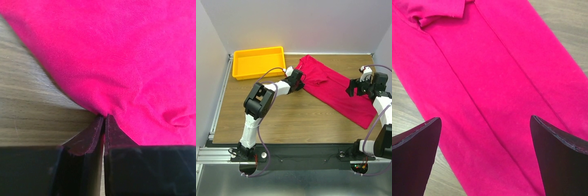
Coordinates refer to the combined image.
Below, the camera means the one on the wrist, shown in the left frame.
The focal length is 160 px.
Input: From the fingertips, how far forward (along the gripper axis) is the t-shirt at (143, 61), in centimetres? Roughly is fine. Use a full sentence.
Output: The remaining forward travel before the fingers are even with the t-shirt at (143, 61) is 4 centimetres.
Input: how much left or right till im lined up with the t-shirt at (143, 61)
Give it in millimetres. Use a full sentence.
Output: The lateral offset of the t-shirt at (143, 61) from the gripper fingertips is 35 millimetres to the right.
